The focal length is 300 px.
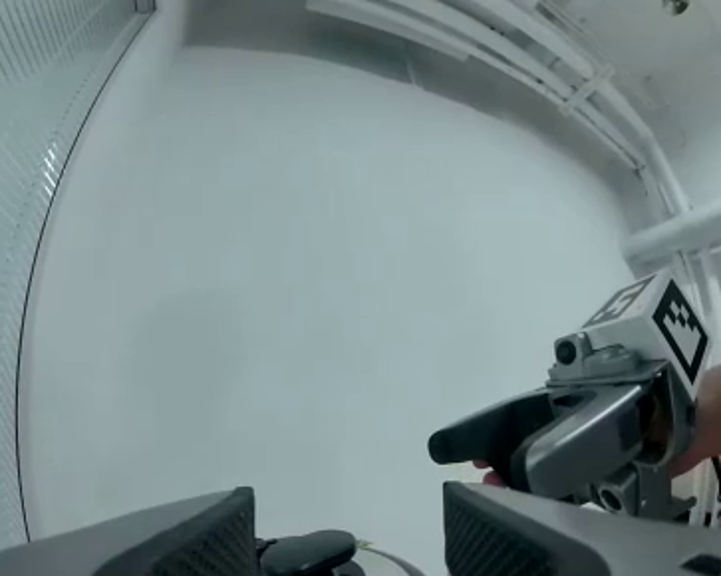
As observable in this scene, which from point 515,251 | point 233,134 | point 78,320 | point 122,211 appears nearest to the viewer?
point 78,320

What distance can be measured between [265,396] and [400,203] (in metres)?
0.790

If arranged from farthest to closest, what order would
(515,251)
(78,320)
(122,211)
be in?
(515,251), (122,211), (78,320)

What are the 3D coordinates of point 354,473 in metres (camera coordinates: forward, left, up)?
(0.705, 0.013, -0.497)

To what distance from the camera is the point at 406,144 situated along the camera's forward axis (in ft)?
3.979

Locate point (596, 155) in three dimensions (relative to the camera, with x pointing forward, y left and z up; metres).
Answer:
(2.147, -1.975, 1.188)

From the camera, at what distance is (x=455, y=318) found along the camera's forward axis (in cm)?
99.5

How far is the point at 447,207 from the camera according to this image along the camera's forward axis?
1.164m

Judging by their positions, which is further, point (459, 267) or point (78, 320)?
point (459, 267)

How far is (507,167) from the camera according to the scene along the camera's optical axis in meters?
1.444

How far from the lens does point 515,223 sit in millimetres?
1305

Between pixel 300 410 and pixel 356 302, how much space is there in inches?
13.69

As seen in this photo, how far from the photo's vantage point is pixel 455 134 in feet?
4.512

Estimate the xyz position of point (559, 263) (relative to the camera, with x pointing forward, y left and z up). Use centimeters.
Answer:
(135.0, -97.2, 15.0)

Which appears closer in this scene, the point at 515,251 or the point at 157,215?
the point at 157,215

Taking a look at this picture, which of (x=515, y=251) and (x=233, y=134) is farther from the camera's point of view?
(x=515, y=251)

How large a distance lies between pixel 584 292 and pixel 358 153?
1.293m

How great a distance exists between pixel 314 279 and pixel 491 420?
0.720 m

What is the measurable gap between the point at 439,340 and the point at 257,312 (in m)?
0.570

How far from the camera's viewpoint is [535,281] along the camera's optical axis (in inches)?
48.26

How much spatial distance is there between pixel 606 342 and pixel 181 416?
2.621 feet

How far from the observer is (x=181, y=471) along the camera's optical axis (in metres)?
0.564

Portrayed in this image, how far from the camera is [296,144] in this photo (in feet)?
3.343
